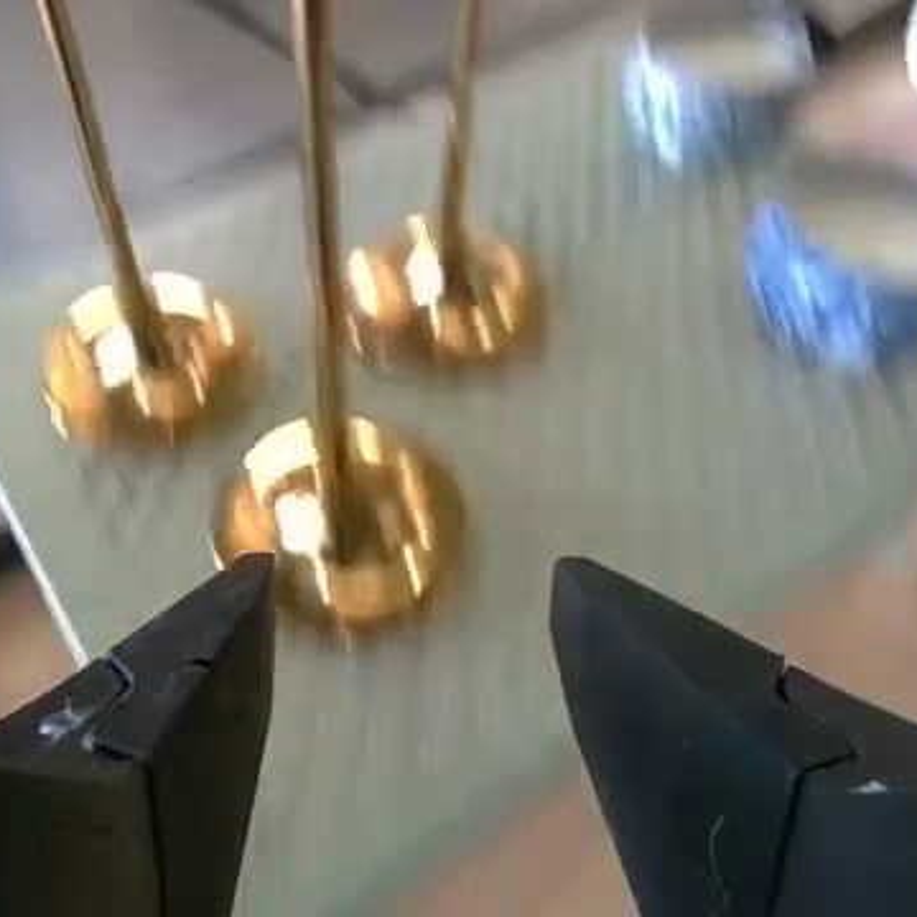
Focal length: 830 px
Q: Suppose you drive the end effector forward by 3.4 inches. Would you still come up short of the blue-and-white patterned candle tin at (872,255)?
(A) Yes
(B) No
A: (A)
